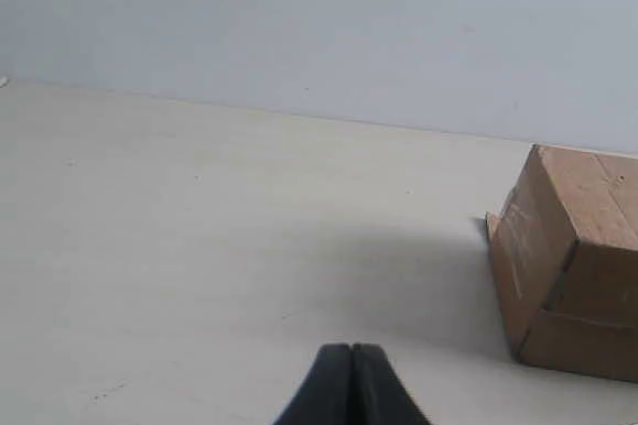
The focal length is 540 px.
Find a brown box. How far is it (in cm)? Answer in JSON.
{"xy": [598, 237], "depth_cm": 31.4}
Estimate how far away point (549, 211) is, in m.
0.36
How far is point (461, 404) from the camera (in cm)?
33.6
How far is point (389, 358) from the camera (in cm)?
36.0
